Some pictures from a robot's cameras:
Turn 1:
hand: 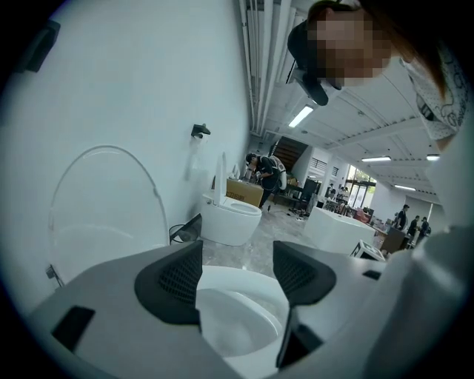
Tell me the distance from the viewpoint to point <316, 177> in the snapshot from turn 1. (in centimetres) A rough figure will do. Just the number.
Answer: 438
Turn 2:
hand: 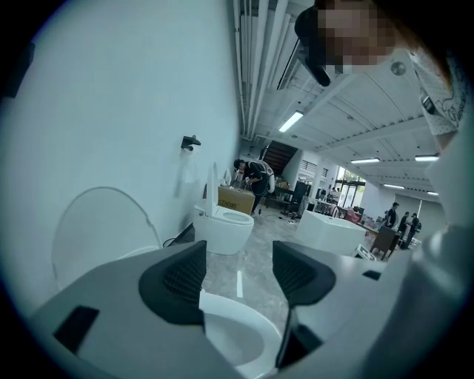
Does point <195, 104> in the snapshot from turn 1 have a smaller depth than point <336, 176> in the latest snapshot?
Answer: yes
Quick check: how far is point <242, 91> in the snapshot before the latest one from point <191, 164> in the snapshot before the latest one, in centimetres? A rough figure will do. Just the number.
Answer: 180
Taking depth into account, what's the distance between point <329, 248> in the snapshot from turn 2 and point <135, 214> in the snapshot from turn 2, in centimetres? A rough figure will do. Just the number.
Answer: 262
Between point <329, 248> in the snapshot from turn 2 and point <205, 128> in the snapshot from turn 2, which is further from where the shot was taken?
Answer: point <329, 248> in the snapshot from turn 2
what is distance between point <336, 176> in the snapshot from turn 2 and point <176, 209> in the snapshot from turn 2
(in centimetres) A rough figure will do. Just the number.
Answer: 610
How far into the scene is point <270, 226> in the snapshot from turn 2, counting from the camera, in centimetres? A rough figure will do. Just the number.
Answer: 236
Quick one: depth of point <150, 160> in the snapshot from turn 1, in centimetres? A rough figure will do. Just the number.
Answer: 54
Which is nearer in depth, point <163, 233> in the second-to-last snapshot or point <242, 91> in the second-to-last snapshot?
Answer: point <163, 233> in the second-to-last snapshot
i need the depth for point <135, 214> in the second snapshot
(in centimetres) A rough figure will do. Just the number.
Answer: 25
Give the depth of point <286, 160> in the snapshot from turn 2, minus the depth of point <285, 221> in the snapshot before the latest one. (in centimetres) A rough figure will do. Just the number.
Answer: 232
